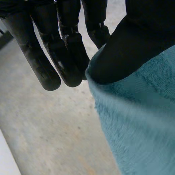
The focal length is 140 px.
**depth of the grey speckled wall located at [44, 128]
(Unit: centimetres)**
64.4

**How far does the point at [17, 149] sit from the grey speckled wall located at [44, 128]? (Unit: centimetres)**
15.1

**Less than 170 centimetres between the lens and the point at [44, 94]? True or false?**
true

